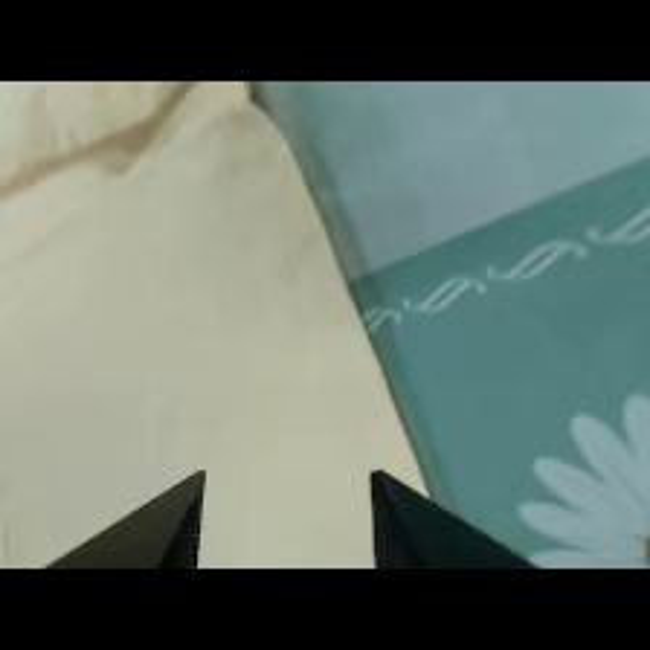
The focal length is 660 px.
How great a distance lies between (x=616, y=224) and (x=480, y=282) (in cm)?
4.8

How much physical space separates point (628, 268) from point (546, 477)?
0.081 m

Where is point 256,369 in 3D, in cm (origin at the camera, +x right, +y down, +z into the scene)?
(-1.2, 0.4, 30.7)

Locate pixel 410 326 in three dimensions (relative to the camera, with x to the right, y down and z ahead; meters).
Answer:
(0.051, -0.014, 0.266)

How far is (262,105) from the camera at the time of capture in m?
0.280

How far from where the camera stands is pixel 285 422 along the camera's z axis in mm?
304

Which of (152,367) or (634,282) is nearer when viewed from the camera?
(634,282)

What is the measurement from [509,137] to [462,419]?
105 mm

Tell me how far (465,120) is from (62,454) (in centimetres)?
25.8

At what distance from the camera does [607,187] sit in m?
0.215

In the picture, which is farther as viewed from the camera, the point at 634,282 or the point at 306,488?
the point at 306,488

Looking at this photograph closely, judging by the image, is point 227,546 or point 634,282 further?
point 227,546

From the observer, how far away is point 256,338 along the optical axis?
304 millimetres

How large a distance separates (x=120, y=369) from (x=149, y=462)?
0.051 metres

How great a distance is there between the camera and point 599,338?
227 millimetres

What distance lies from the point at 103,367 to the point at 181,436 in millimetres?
59

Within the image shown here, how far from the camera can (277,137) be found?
27.9 cm

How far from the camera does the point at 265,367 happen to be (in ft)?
0.998

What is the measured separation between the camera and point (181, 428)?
0.331 meters

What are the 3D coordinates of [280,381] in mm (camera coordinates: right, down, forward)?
(-1, 9, 301)

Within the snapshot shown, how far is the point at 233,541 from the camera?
0.319 m
